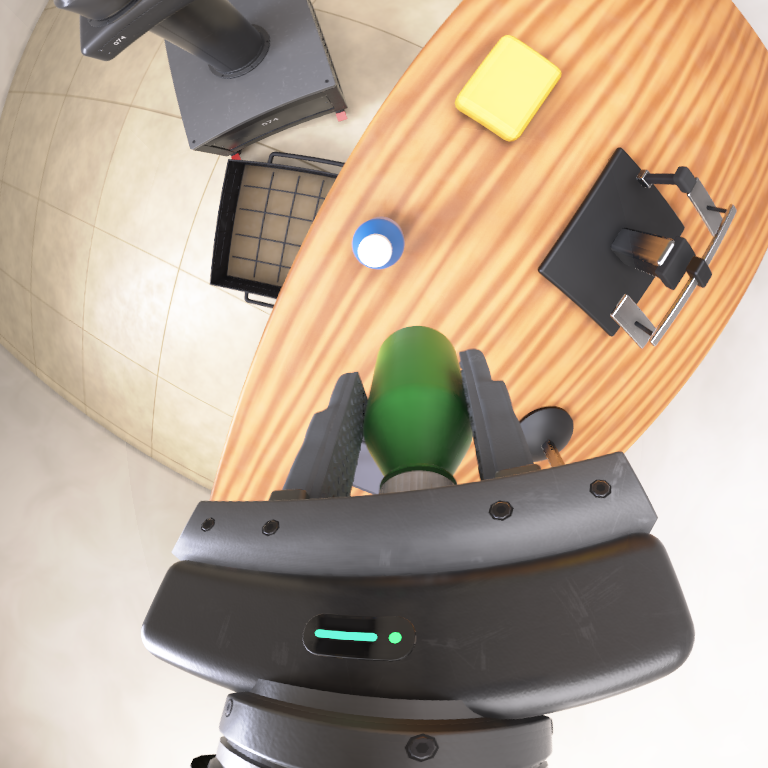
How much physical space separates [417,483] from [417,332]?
97 millimetres

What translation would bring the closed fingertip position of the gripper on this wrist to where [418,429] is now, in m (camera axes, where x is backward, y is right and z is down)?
(0.036, -0.001, 0.019)

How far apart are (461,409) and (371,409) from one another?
0.036m

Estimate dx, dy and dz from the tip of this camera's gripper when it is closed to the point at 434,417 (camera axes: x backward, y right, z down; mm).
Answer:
(34, 5, 15)

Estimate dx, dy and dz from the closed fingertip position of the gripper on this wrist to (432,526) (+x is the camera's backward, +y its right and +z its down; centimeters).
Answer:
(9.5, -0.4, 3.0)

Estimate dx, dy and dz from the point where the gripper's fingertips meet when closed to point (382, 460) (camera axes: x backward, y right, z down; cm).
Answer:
(3.2, -1.4, 3.1)

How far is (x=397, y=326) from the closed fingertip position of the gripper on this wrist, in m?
0.317

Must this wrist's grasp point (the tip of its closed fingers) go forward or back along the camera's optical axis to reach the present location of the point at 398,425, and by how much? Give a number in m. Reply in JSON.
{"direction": "back", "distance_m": 0.033}

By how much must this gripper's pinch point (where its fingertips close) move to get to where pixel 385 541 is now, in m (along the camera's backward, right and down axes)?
(0.095, -0.013, 0.033)

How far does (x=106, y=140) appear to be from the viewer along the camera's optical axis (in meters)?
0.820

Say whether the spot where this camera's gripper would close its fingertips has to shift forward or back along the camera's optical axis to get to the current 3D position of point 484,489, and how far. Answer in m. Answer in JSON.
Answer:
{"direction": "back", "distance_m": 0.091}

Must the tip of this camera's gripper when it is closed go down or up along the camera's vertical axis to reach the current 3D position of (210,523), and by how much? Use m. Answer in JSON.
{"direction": "down", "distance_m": 0.038}

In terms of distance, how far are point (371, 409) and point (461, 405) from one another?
0.036 meters

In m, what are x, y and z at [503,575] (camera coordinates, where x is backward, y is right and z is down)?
(-0.046, 0.020, 0.031)

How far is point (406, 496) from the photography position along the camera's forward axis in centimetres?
6.7

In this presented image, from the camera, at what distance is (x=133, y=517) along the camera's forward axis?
1396 millimetres

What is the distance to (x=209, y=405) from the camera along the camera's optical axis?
151.0 cm

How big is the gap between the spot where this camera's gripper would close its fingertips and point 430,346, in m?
0.020

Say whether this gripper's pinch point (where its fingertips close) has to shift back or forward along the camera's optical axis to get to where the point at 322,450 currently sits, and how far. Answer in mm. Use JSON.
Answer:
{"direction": "back", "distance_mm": 45}

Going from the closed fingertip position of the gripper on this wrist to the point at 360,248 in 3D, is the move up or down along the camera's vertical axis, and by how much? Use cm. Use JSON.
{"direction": "up", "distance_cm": 11.8}
